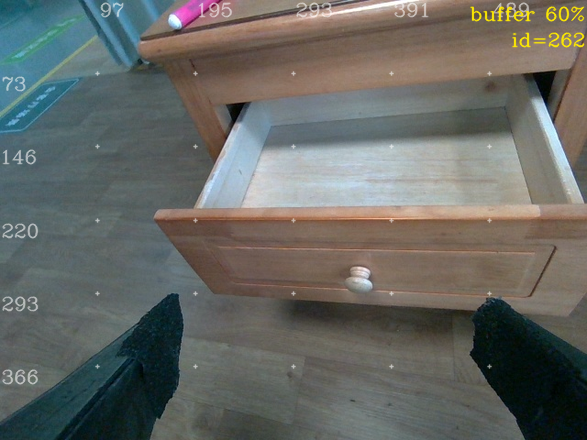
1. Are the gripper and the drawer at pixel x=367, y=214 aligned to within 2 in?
no
